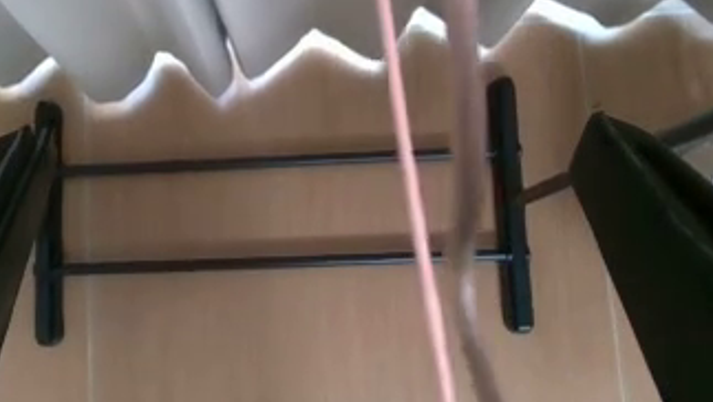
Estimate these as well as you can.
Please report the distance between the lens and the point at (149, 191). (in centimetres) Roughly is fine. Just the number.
118
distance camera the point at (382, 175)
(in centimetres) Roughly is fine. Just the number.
121
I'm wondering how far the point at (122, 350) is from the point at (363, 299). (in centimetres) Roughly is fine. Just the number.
40
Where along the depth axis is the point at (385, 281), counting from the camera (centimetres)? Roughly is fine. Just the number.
119
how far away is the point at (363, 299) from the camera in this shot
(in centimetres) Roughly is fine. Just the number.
118
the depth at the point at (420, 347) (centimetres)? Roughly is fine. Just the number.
117
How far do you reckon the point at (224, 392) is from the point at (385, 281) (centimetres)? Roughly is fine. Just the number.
31
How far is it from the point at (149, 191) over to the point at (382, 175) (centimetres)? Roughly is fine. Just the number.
39
